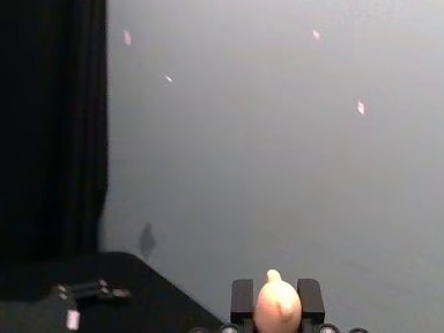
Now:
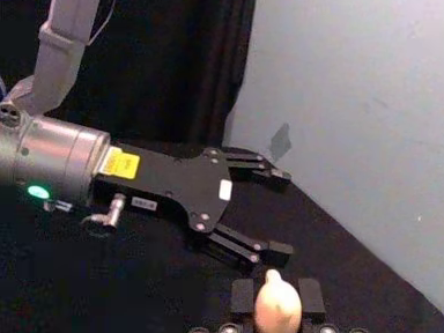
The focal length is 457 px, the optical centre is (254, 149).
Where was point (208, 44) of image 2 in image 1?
[69, 159]
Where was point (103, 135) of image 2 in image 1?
out of view
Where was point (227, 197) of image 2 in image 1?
[74, 326]
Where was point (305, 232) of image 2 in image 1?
[171, 323]
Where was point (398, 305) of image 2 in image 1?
out of view
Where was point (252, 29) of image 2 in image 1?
[109, 140]
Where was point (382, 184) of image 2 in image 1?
[227, 267]
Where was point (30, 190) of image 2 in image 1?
out of view
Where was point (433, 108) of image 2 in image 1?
[250, 202]
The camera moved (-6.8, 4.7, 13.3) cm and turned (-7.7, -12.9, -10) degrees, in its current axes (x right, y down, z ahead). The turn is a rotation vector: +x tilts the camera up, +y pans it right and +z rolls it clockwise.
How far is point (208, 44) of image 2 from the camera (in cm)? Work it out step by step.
Match in image 1: (69, 159)
Lens distortion: small
Corrected for the turn = (69, 159) rotated by (7.7, 12.9, 10) degrees = (185, 77)
Shift in y = 77 − 44 = 33 px
Pixels from centre = 77 − 149 = -72 px
Depth = (focal length × move down − pixels from centre × move ahead) ÷ shift = (457 × 4.7 − (-72) × 13.3) ÷ 33 = (2147.9 − (-957.6)) ÷ 33 = 3105.5 ÷ 33 = 94.1 cm
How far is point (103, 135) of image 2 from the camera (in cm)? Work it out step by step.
Match in image 1: out of view, so can't triangulate
Depth by eye ≈ 32.7 cm
